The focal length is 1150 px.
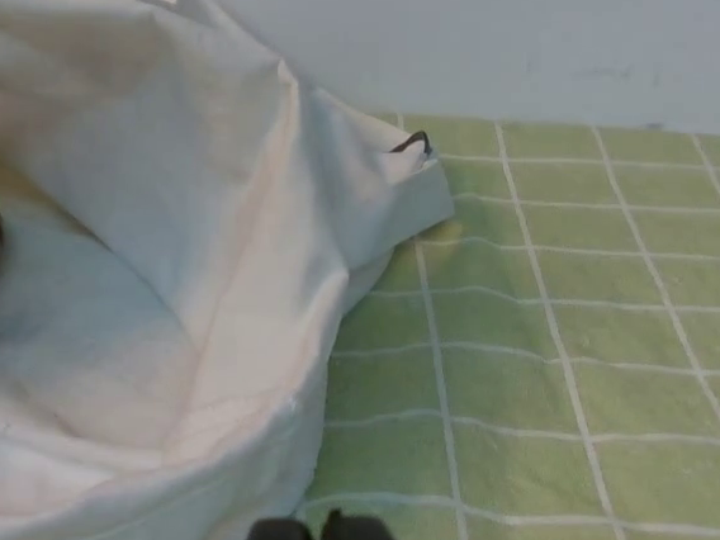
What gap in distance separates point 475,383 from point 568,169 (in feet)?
0.573

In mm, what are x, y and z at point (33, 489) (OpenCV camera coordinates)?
(-99, 67, 340)

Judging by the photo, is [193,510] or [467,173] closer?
[193,510]

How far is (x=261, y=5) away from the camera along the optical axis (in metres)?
0.552

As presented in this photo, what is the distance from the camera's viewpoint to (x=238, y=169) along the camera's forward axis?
386mm

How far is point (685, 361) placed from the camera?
451 mm

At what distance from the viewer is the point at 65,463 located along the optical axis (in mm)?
348

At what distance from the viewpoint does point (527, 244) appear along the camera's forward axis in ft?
1.655

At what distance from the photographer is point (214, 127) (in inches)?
15.01

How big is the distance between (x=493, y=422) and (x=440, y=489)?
0.137ft

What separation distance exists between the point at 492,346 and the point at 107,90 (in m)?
0.172

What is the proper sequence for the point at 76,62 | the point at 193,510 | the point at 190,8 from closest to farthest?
the point at 193,510 < the point at 76,62 < the point at 190,8

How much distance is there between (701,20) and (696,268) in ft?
0.448

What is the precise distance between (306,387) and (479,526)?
3.18 inches

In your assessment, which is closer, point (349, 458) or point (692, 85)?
point (349, 458)

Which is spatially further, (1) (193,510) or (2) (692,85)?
(2) (692,85)

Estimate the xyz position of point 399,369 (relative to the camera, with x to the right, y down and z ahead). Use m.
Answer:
(0.015, 0.037, 0.422)

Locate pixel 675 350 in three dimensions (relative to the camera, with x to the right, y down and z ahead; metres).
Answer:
(0.121, 0.031, 0.456)

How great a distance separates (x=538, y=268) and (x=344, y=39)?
0.521 feet

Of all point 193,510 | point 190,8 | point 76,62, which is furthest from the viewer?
point 190,8

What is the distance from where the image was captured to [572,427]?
16.14 inches

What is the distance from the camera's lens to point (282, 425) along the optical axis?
1.044ft

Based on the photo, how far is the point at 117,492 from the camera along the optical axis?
28.0 centimetres
